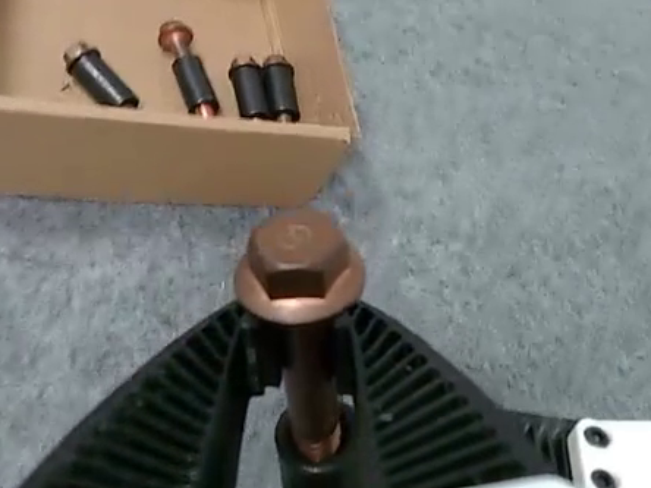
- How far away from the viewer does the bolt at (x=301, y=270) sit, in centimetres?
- Around 11.2 cm.
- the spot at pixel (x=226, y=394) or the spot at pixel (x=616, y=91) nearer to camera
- The spot at pixel (x=226, y=394), I think.
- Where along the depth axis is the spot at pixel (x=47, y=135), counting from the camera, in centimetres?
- Looks like 28.8 cm.
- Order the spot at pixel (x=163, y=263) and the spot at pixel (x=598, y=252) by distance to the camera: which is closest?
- The nearer one is the spot at pixel (x=163, y=263).
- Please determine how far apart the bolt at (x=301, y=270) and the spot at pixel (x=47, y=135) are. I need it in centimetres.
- approx 21.8 cm
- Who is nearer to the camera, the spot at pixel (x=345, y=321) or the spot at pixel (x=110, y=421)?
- I'd say the spot at pixel (x=110, y=421).
